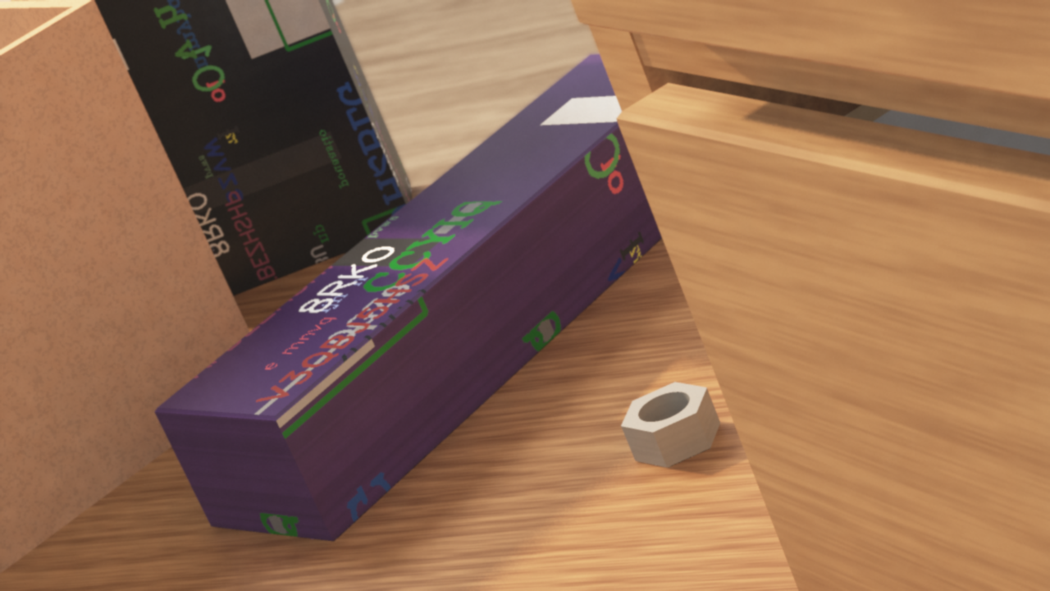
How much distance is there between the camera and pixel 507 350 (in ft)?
2.143

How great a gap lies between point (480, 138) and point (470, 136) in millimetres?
24

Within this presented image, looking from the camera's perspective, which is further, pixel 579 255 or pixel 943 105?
pixel 579 255

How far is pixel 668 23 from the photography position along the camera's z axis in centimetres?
38.4

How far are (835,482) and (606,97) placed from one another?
302mm

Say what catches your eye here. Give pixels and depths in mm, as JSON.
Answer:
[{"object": "nut", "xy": [671, 424], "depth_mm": 578}]

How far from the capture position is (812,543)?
43.8cm

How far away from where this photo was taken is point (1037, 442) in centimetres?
35.8

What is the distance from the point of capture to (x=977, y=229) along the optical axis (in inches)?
13.47

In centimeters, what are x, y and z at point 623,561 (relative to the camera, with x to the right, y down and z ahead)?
(2.2, 5.9, 55.2)

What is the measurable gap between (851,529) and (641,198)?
0.278 metres

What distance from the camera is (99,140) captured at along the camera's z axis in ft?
2.213

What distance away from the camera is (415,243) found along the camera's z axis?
661 mm

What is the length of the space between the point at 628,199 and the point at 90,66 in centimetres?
15.0

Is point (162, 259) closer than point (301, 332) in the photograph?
No

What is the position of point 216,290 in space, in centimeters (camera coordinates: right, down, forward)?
(-8.7, -0.1, 70.3)

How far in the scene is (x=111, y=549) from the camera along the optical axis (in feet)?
2.142

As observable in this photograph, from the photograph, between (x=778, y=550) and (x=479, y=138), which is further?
(x=479, y=138)
